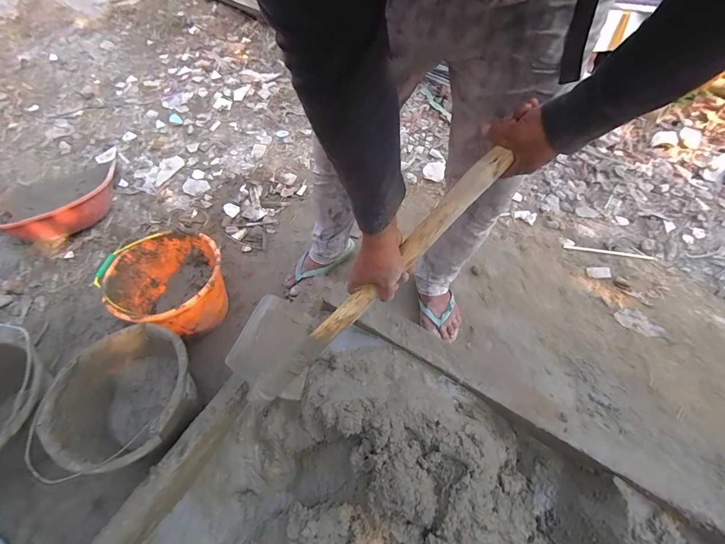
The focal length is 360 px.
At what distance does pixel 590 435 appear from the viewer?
75.8 centimetres

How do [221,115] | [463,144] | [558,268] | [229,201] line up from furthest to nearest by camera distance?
[221,115]
[229,201]
[558,268]
[463,144]

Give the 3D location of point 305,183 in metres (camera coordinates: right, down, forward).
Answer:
(-0.213, -0.332, 1.342)

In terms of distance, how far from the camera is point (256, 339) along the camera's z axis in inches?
30.75

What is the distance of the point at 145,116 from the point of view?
162.5 centimetres

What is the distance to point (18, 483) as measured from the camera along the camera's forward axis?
87.4 centimetres

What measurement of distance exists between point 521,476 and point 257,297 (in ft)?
2.740

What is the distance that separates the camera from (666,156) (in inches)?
51.19

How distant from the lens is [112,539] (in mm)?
672

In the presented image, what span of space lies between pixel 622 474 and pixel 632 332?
426 millimetres

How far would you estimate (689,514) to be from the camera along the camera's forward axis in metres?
0.674

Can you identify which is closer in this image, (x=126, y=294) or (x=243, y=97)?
(x=126, y=294)

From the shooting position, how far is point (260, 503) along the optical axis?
0.818 meters

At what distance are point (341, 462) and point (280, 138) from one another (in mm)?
1245

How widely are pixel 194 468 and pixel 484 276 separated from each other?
91.8 cm

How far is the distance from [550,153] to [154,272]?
105.6 centimetres

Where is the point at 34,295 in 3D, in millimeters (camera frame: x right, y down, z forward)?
(-1043, 74, 1140)

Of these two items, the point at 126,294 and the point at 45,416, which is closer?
the point at 45,416

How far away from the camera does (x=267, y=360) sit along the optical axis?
0.772m

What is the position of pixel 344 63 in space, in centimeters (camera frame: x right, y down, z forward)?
(-1.7, -19.6, 33.7)

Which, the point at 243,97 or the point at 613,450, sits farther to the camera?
the point at 243,97

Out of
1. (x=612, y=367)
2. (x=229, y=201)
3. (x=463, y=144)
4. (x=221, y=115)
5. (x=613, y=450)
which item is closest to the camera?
(x=463, y=144)

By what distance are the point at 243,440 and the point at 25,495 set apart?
0.547 metres
